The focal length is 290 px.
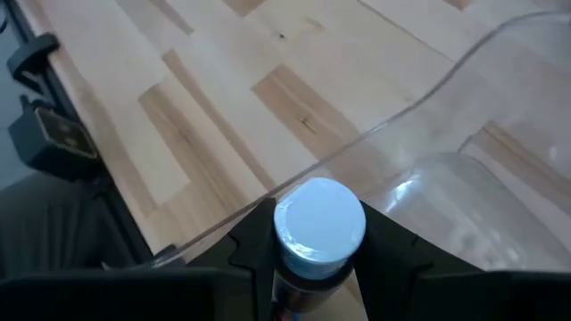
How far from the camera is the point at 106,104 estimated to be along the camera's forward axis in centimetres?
28.1

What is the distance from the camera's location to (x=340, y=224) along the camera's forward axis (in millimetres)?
82

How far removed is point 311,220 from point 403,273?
0.092ft

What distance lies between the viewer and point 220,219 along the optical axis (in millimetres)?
218

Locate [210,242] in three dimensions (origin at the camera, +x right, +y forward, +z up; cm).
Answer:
(-5.6, 21.3, -5.9)

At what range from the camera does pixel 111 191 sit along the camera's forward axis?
24.5 cm

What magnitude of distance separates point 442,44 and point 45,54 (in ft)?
1.333

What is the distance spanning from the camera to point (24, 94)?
1.046 ft

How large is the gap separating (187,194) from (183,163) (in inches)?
1.10

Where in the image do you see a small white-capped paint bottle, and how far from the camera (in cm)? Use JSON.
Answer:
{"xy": [318, 234], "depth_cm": 8.1}

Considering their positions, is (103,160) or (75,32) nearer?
(103,160)

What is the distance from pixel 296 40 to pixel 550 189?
0.219 metres

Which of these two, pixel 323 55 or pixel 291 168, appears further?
pixel 323 55

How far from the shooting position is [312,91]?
0.792ft

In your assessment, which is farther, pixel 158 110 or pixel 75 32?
pixel 75 32

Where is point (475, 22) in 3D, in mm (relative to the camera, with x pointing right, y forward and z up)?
(155, 235, 113)

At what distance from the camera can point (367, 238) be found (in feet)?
0.268

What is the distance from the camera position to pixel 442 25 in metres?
0.240
